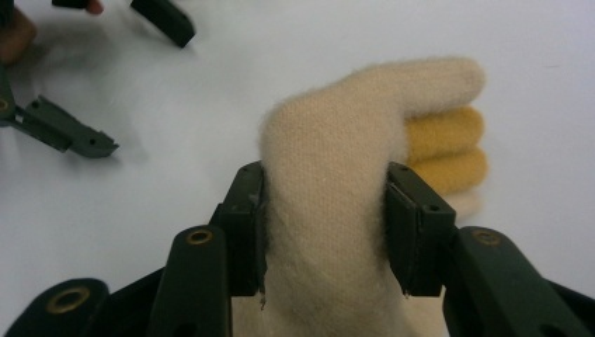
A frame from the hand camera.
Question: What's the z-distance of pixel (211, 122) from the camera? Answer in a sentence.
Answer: The depth is 185 mm.

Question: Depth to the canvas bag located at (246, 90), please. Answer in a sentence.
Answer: No canvas bag in view, so I can't say.

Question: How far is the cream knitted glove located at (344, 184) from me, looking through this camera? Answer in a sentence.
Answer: The cream knitted glove located at (344, 184) sits about 91 mm away.

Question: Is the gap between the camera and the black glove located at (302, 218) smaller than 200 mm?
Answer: I don't see any black glove in this image.

